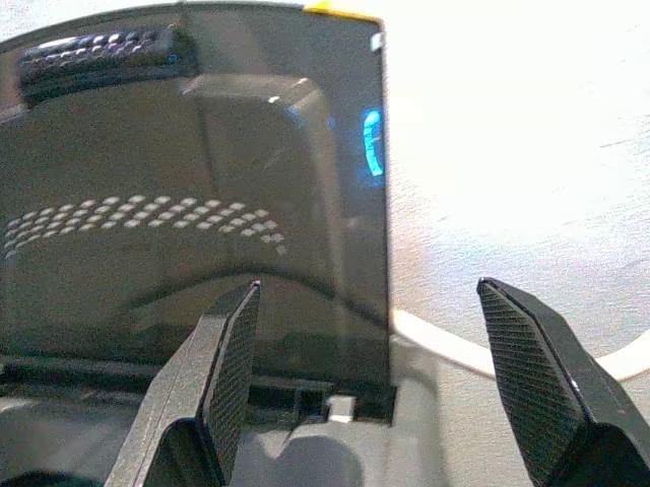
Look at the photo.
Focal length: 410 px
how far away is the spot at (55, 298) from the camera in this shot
34.8 centimeters

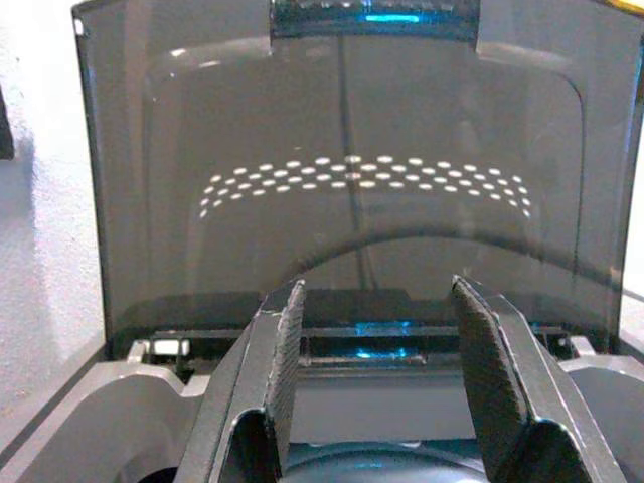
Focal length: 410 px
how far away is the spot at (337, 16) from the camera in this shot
27.5 centimeters

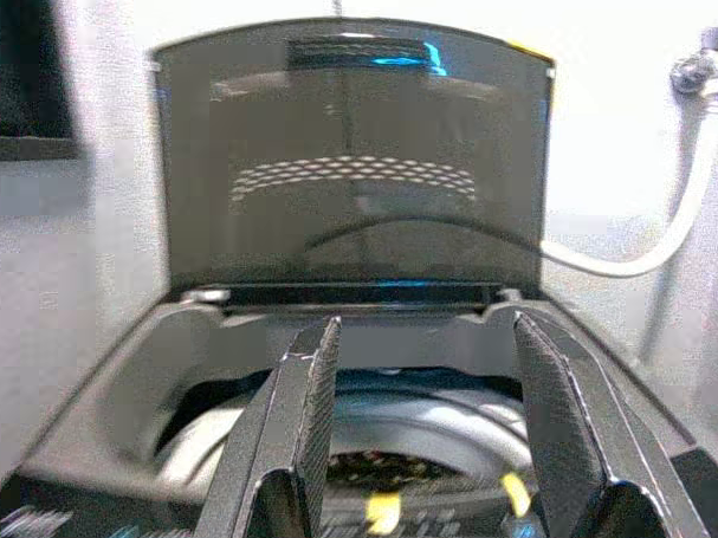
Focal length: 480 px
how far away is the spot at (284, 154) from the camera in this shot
48.8 centimeters

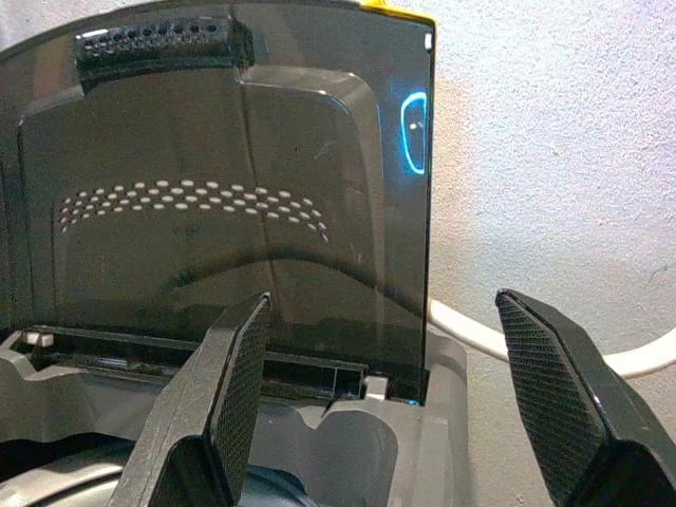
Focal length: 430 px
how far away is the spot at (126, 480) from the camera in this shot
6.2 centimeters

